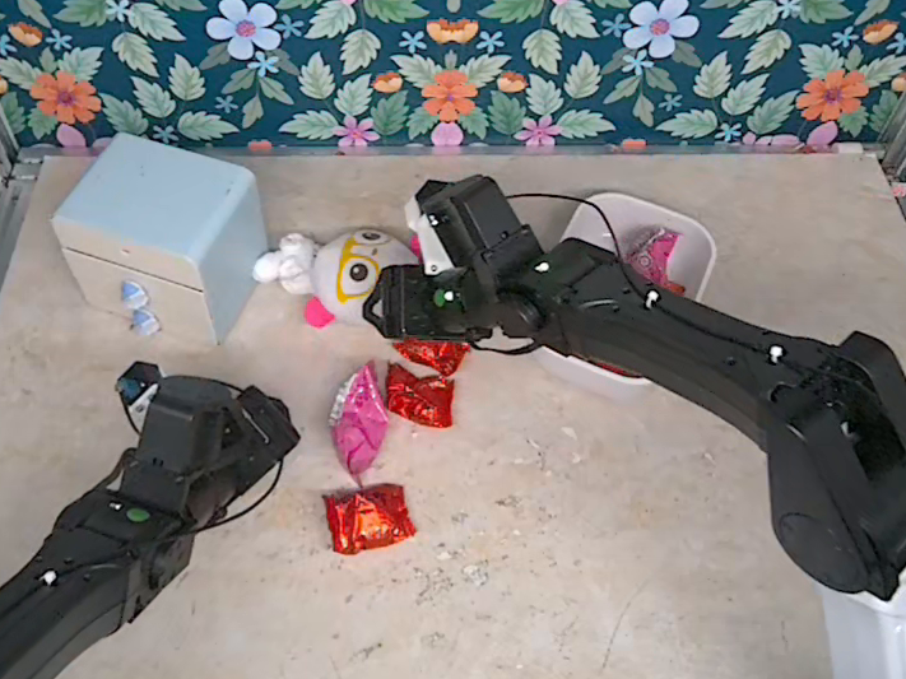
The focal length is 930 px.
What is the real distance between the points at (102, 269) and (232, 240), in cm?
15.0
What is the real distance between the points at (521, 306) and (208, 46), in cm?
61.0
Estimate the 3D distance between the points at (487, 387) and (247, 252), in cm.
30.9
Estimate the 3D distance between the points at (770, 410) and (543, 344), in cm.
19.3
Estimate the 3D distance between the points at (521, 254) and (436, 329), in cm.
13.2
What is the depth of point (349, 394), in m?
0.957
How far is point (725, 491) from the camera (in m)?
0.933
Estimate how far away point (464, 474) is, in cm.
94.4
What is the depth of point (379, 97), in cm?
120.0
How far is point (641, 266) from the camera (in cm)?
101.3
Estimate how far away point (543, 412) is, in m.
0.988
